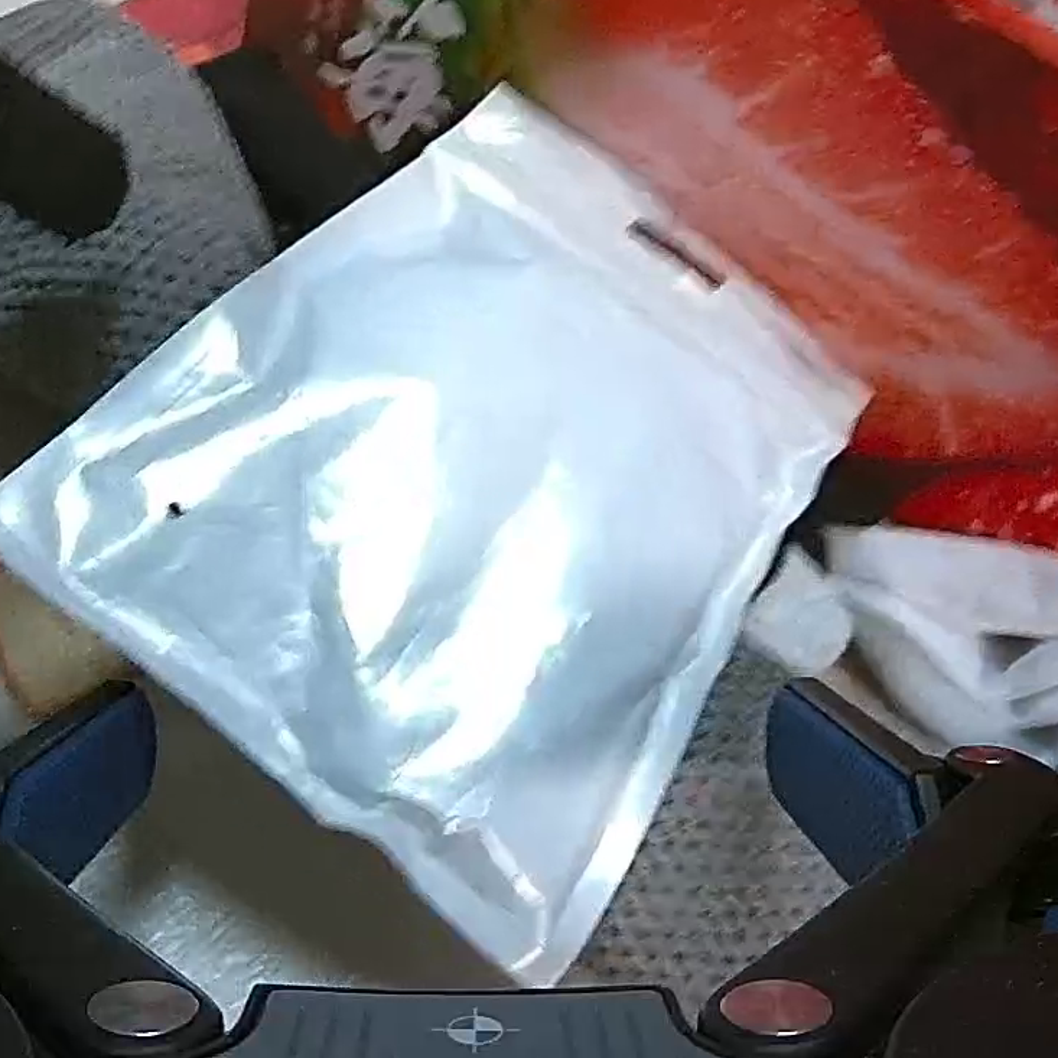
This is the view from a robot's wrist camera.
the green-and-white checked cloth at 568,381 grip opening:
Can't see any green-and-white checked cloth
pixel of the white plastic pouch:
453,526
